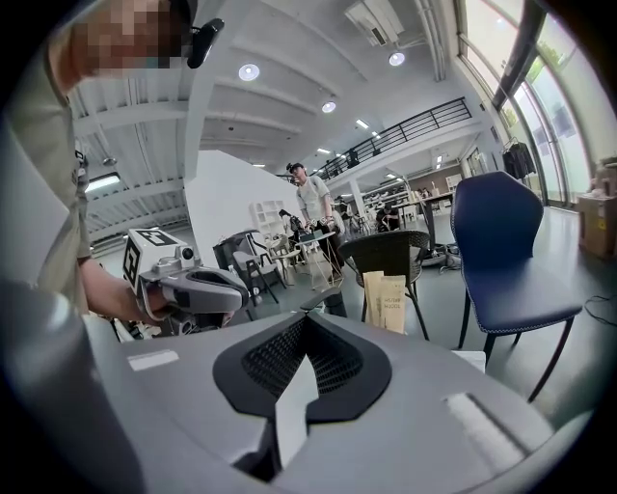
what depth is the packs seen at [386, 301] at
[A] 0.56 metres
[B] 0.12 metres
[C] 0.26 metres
C
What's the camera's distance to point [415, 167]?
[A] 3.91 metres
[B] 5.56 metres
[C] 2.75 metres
B
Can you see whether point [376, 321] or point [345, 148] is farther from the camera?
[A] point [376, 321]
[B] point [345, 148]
B
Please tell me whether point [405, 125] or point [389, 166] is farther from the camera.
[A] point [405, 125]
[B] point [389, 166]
B
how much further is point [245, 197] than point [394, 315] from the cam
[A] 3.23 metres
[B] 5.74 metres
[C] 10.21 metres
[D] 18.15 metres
A
